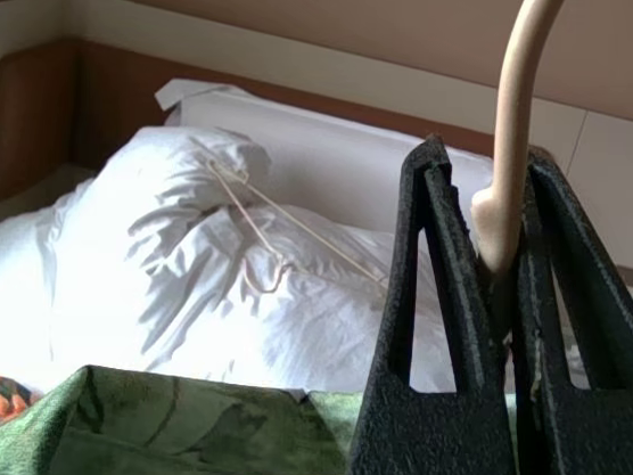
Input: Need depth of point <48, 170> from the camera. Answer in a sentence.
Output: Point <48, 170> sits 1.69 meters from the camera.
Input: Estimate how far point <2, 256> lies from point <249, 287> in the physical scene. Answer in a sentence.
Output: distance from point <249, 287> to point <2, 256> is roughly 0.47 meters
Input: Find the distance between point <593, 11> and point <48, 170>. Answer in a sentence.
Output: The vector from point <593, 11> to point <48, 170> has a length of 1.25 meters.
